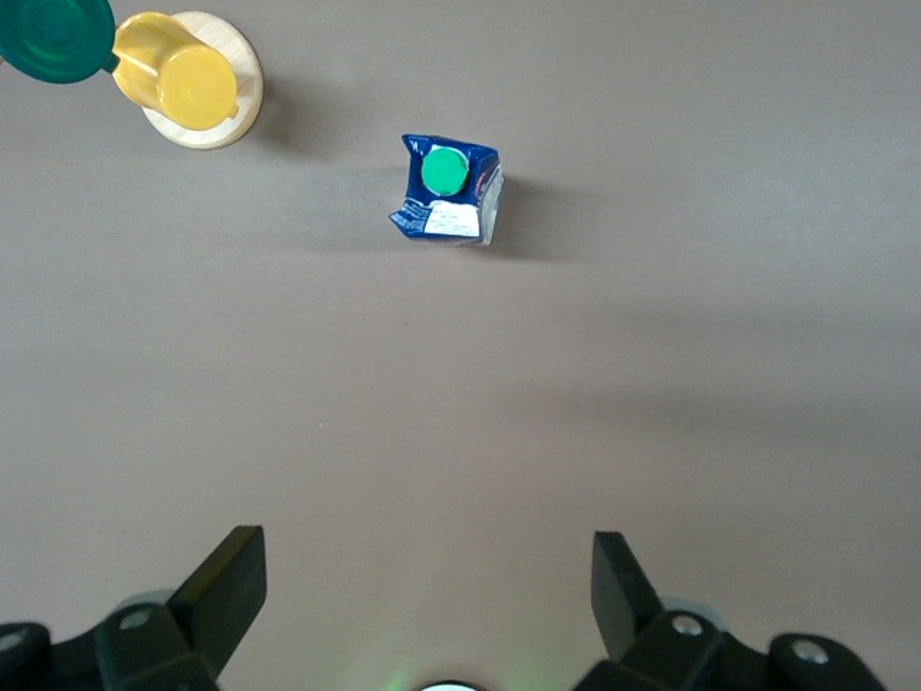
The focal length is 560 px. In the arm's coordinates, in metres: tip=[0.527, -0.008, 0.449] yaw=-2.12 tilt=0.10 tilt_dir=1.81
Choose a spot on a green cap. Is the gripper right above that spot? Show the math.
Green cap: at (446, 166)
Where the gripper would land: (485, 342)
Gap right in the image ≈ -0.016 m
Gap up in the image ≈ 0.153 m
Image right, in the arm's axes = (cos(yaw), sin(yaw)) = (cos(-2.12), sin(-2.12)) = (-0.522, -0.853)
Image up, in the arm's axes = (-sin(yaw), cos(yaw)) = (0.853, -0.522)
Move = gap right × image right + gap up × image up = -0.016 × (-0.522, -0.853) + 0.153 × (0.853, -0.522) = (0.139, -0.066) m
Target = tip + move = (0.527, -0.008) + (0.139, -0.066) = (0.666, -0.074) m
Length of the move = √(0.139² + (-0.066)²) = 0.154 m
Lined up (within 0.02 m)? 0.154 ≥ 0.02, so no
